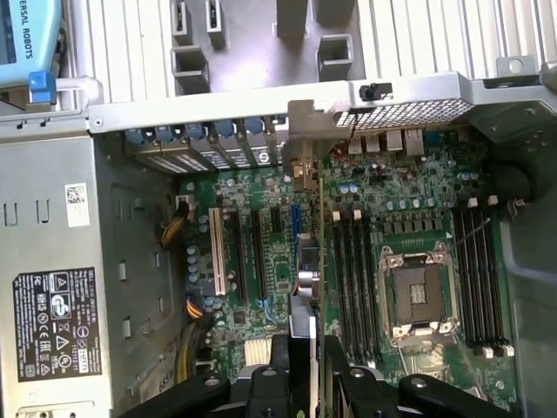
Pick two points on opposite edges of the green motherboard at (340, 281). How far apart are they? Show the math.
Real span ≈ 31.6 cm
Edge pixels: (188, 295), (503, 267)
Span in the image = sqrt((503 - 188)^2 + (295 - 267)^2) = 316 px
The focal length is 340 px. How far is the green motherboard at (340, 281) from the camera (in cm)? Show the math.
Depth = focal length * real span / span in the image = 340 * 31.6 / 316 = 34.0 cm
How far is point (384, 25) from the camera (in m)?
0.383
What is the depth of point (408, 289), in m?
0.344
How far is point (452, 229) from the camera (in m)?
0.348
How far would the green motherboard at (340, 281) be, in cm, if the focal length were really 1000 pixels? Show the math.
Depth = focal length * real span / span in the image = 1000 * 31.6 / 316 = 100.0 cm
